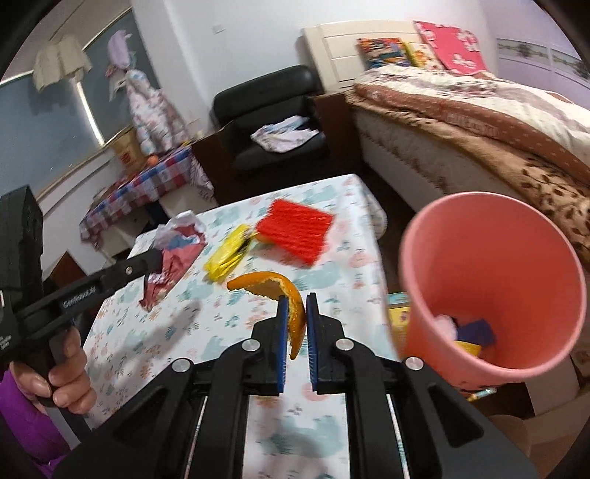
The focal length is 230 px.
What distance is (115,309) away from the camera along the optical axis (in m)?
0.318

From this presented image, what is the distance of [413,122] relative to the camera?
0.584 m

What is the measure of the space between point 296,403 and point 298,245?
17.4 cm

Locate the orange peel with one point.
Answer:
(275, 291)

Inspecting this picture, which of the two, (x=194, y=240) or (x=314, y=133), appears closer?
(x=194, y=240)

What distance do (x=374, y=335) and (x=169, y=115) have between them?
190.3cm

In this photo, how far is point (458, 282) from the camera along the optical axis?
0.286 metres

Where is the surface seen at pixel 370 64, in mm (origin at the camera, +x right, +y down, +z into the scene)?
(561, -1342, 1246)

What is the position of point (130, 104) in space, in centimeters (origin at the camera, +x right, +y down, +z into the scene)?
(-119.5, -99.6, 107.8)

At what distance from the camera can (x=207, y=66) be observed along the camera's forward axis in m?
1.322

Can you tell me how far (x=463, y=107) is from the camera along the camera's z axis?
396 millimetres

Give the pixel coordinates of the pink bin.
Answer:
(490, 283)

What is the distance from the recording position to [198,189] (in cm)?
129.9

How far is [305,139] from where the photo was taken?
1.134 meters

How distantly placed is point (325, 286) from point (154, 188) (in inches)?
56.62

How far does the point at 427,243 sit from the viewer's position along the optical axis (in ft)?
0.752

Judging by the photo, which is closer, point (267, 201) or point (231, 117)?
point (267, 201)

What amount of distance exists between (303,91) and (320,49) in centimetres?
40.4

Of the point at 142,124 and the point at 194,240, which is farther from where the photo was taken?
the point at 142,124
